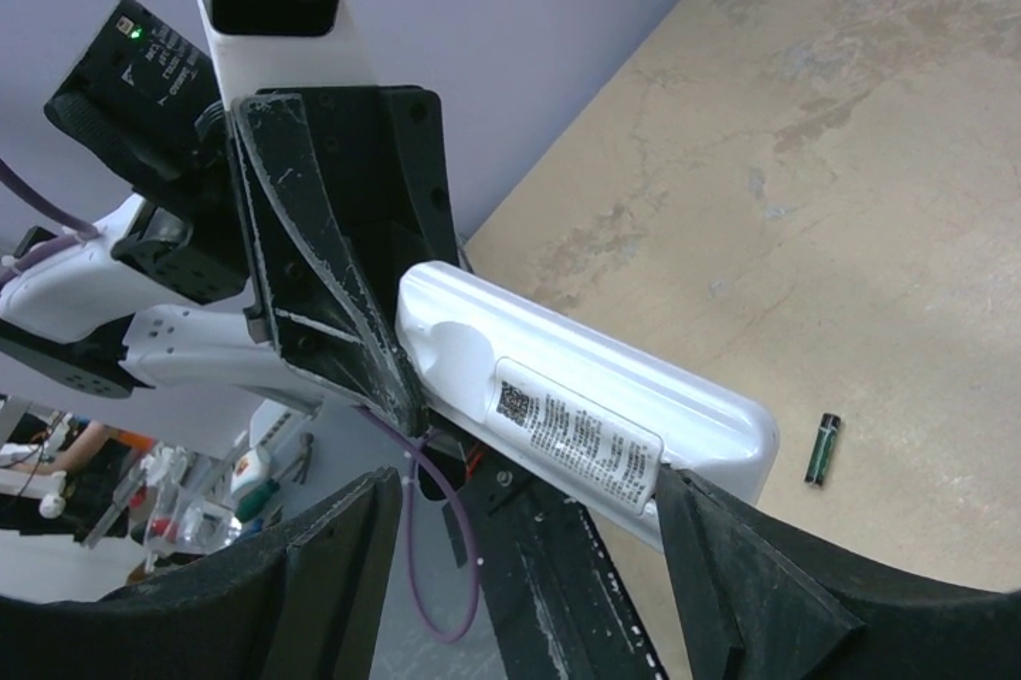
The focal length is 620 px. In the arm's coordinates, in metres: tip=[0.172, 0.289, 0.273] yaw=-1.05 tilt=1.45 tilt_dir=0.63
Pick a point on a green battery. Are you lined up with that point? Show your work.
Green battery: at (828, 428)
Spot straight below the gripper: (598, 488)
Gap right in the picture ≈ 0.003 m
Gap up in the picture ≈ 0.101 m
Picture right, in the arm's axes = (cos(yaw), sin(yaw)) = (cos(-1.05), sin(-1.05)) = (0.498, -0.867)
Picture up, in the arm's axes = (-sin(yaw), cos(yaw)) = (0.867, 0.498)
Move = gap right × picture right + gap up × picture up = 0.003 × (0.498, -0.867) + 0.101 × (0.867, 0.498) = (0.089, 0.048) m
New position = tip + move = (0.172, 0.289) + (0.089, 0.048) = (0.261, 0.337) m
Distance to move = √(0.089² + 0.048²) = 0.101 m
Lined up (within 0.02 m)? 0.101 ≥ 0.02, so no
